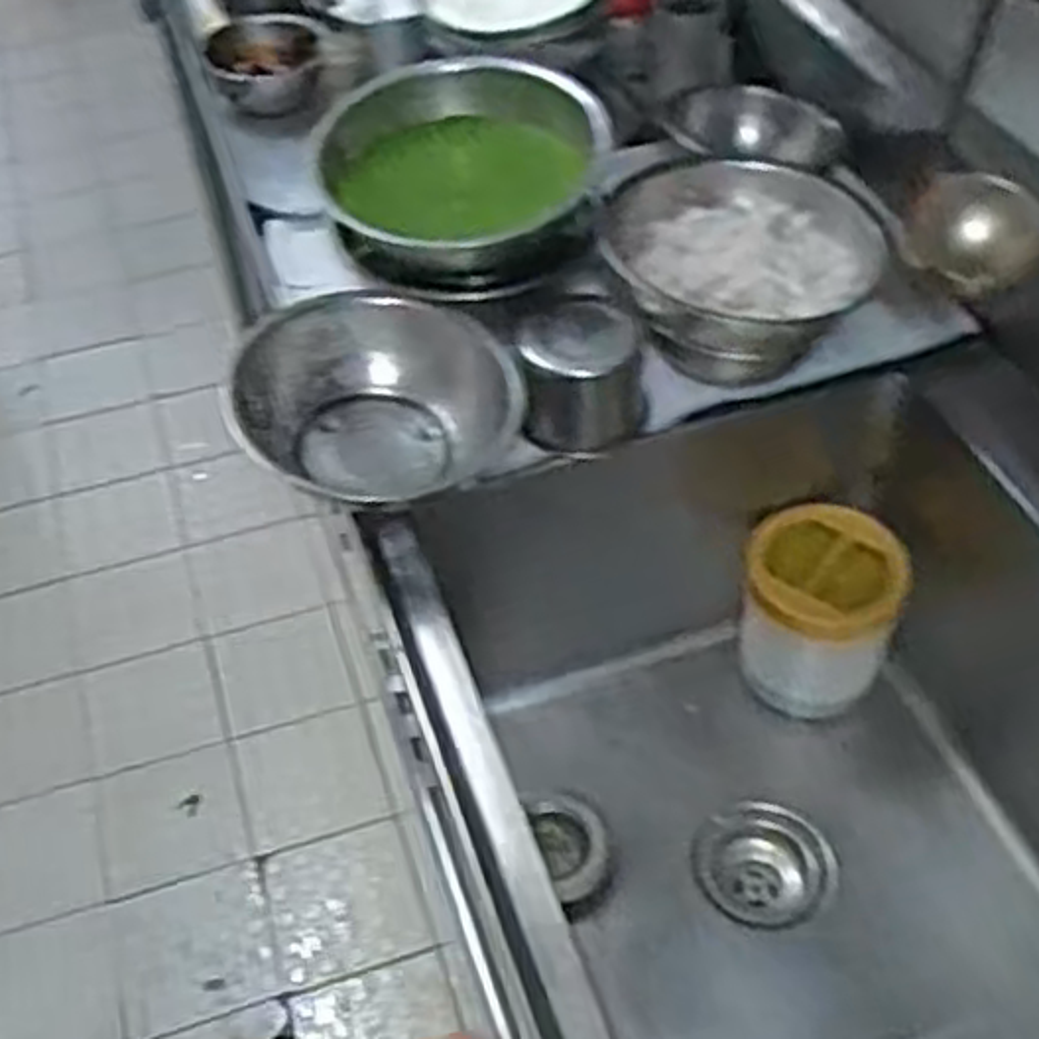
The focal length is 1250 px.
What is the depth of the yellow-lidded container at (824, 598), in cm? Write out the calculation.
Edges: (820, 502), (820, 720)
Actual size ≈ 22.7 cm
Apparent size = 720 - 502 = 218 px
Distance = focal length × actual size / apparent size = 1250 × 22.7 / 218 = 130.2 cm
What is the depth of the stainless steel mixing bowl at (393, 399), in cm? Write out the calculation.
Edges: (225, 399), (526, 399)
Actual size ≈ 27.3 cm
Apparent size = 526 - 225 = 301 px
Distance = focal length × actual size / apparent size = 1250 × 27.3 / 301 = 113.4 cm
